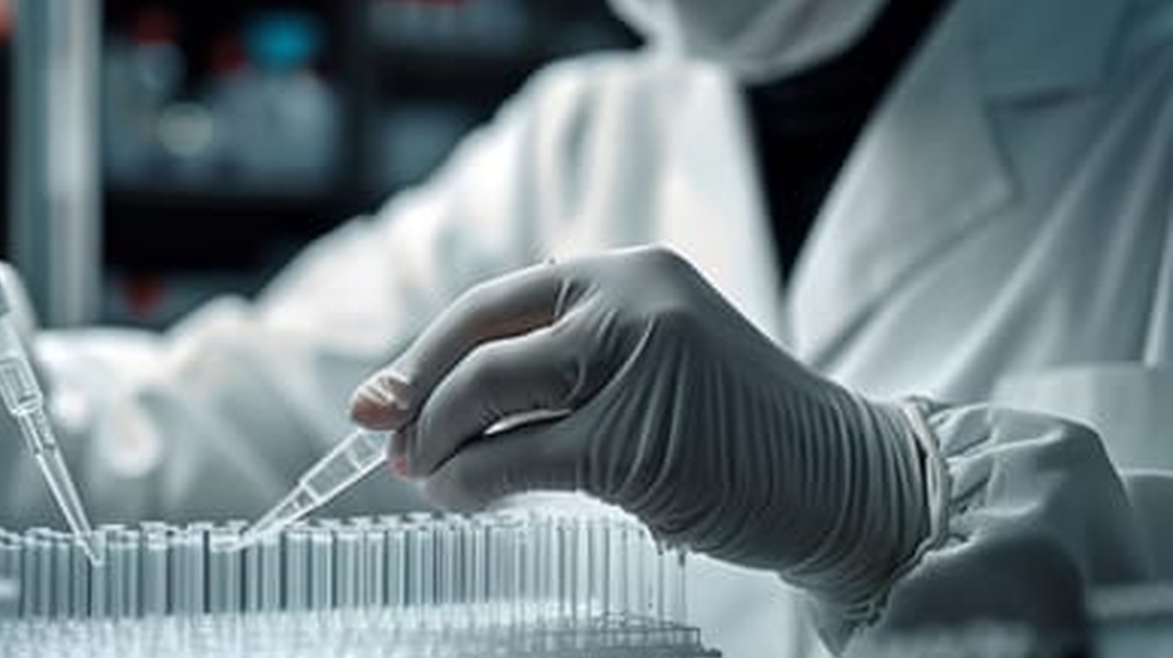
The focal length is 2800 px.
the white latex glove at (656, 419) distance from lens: 0.98m
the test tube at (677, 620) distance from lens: 0.94m
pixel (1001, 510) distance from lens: 0.99m
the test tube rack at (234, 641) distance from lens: 0.91m
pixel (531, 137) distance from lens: 1.62m
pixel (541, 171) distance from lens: 1.59m
